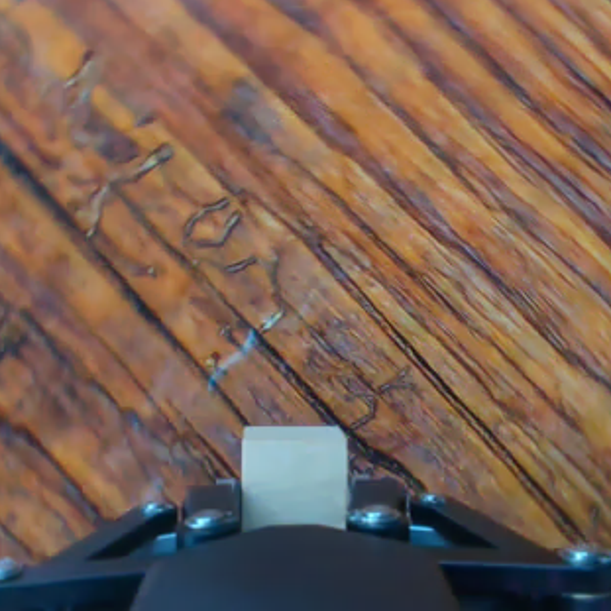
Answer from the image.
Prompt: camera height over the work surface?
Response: 36.9 centimetres

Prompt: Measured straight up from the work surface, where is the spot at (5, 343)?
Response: 0.0 centimetres

